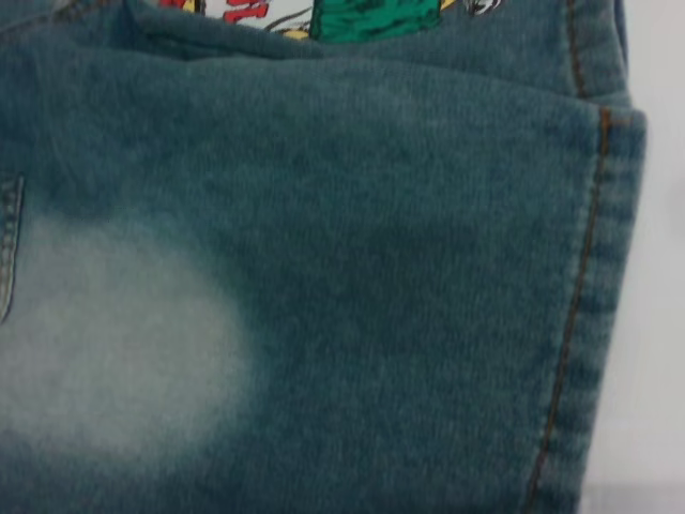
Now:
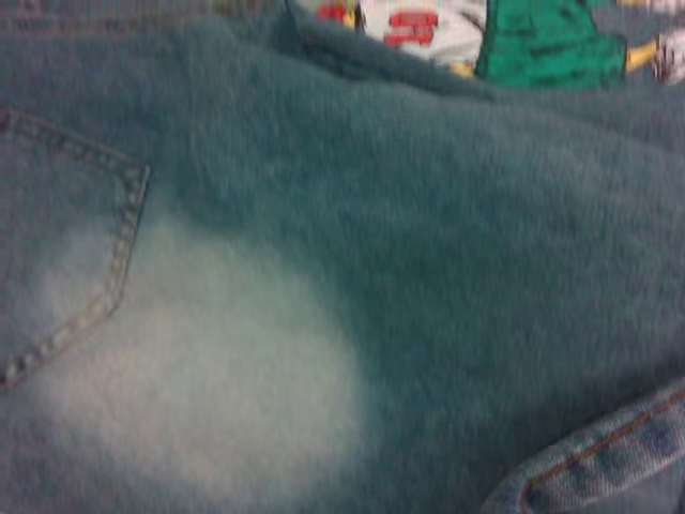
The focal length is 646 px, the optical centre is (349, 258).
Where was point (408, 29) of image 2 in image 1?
[245, 5]
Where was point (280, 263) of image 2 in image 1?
[156, 239]
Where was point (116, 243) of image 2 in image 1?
[1, 253]
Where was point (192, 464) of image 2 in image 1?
[101, 437]
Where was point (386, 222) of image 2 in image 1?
[246, 182]
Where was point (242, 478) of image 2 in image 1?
[149, 439]
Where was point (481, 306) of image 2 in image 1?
[339, 241]
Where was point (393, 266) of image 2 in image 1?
[258, 221]
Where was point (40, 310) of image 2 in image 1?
out of view
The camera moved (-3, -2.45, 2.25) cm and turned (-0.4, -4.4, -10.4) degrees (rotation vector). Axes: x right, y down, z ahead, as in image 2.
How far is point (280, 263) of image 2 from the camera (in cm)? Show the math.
In image 1: (156, 239)
Lens distortion: small
With the camera's turn undone = (156, 239) rotated by (0.4, 4.4, 10.4) degrees = (215, 205)
Parallax in x = 215 − 280 = -65 px
Pixels from centre = 215 − 349 = -134 px
Depth = (focal length × move right − pixels from centre × move ahead) / parallax = (646 × (-3) − (-134) × 2.25) / (-65) = (-1938 − (-301.5)) / (-65) = -1636.5 / (-65) = 25.2 cm
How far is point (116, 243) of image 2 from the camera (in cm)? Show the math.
In image 1: (1, 253)
Lens distortion: small
With the camera's turn undone = (1, 253) rotated by (0.4, 4.4, 10.4) degrees = (69, 193)
Parallax in y = 193 − 243 = -50 px
Pixels from centre = 193 − 258 = -65 px
Depth = (focal length × move down − pixels from centre × move ahead) / parallax = (646 × (-2.45) − (-65) × 2.25) / (-50) = (-1582.7 − (-146.25)) / (-50) = -1436.45 / (-50) = 28.7 cm
